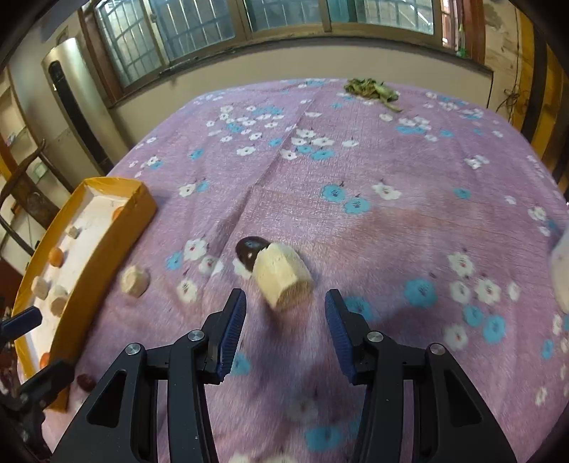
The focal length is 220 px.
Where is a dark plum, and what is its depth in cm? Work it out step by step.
Position in the image: (251, 247)
Edge pixels: (241, 262), (258, 236)
Size in the image = sqrt((258 - 241)**2 + (262 - 236)**2) = 31 px
Actual size ~ 2.2 cm
Distance from the camera = focal length * actual size / size in the image = 220 * 2.2 / 31 = 15.6 cm
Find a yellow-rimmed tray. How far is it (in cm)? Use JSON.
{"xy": [117, 228], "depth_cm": 17.9}
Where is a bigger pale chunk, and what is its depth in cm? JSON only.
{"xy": [282, 279], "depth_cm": 12.1}
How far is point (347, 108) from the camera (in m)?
0.307
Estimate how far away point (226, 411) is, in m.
0.102
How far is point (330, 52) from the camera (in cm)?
76.2
